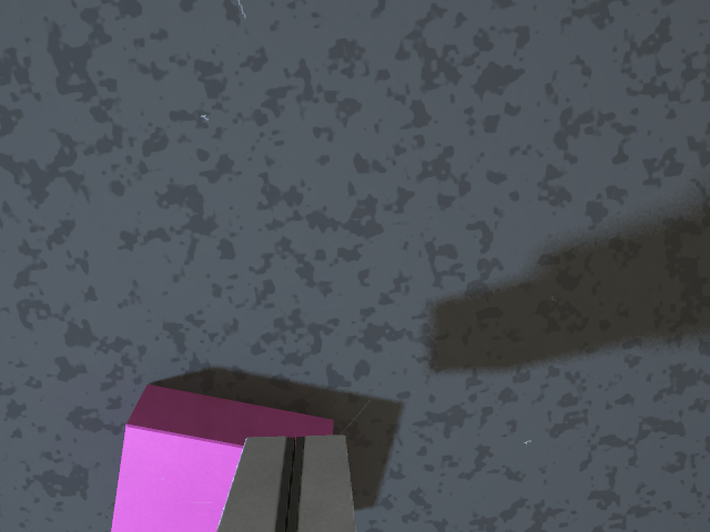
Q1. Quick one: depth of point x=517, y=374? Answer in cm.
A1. 20.6 centimeters

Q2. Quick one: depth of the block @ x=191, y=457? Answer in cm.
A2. 18.9 centimeters

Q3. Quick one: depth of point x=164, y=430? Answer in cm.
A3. 18.7 centimeters

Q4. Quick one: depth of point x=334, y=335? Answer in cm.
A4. 20.2 centimeters

